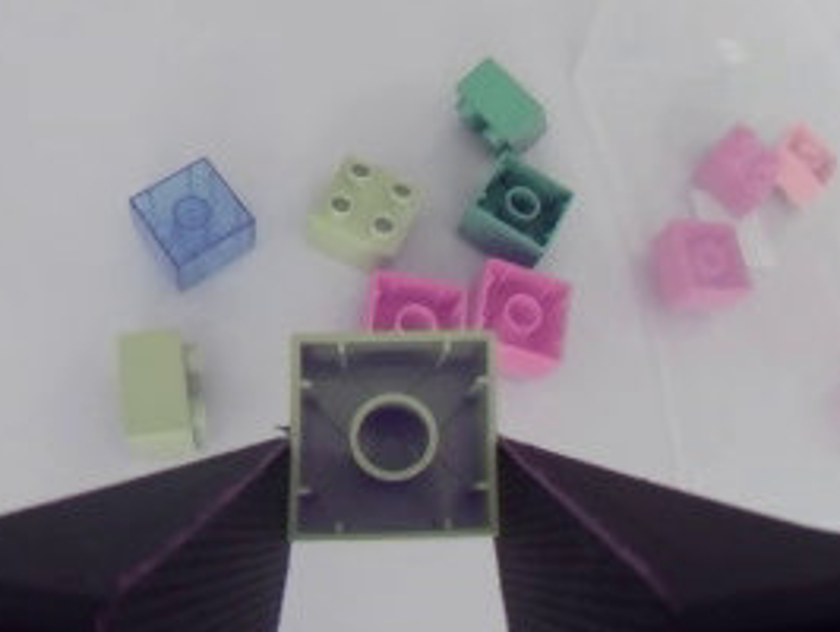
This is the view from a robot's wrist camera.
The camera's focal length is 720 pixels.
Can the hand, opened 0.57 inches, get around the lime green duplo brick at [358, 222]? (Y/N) N.
